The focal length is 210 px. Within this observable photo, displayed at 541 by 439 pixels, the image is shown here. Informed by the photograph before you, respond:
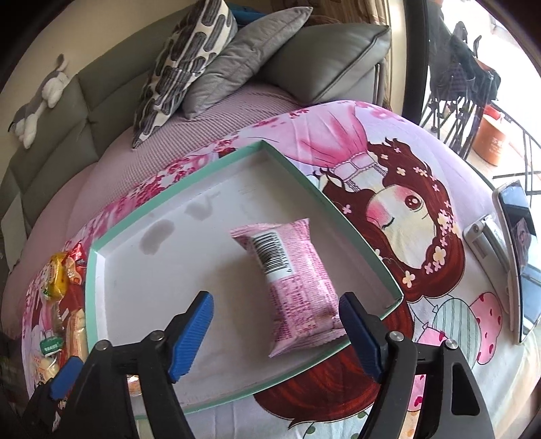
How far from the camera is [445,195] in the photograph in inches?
7.01

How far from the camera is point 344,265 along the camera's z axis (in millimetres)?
162

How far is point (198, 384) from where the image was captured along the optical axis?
13.5 cm

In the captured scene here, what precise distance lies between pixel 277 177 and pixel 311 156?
6.0 centimetres

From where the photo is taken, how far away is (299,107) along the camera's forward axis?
37.4cm

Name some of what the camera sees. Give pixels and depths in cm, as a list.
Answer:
- tray floor [190, 270]: 19.6 cm
- pink printed sheet [388, 142]: 23.8 cm
- pink packet [291, 286]: 12.8 cm

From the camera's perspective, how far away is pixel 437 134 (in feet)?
2.693

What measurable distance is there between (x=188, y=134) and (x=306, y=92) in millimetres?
257

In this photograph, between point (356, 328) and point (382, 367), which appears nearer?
point (382, 367)

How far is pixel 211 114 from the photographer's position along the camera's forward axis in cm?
38.4

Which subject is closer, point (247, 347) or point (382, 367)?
point (382, 367)

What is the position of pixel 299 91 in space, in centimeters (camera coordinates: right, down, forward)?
(5.4, -31.2, 35.9)

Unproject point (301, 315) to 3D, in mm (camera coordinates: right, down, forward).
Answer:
(17, 47, 121)

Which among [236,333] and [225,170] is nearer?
[236,333]

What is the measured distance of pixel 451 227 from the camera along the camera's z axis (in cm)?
16.0

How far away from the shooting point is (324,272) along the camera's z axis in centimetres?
13.9

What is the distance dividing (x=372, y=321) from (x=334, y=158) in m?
0.213

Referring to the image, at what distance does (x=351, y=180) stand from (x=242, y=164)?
0.133 meters
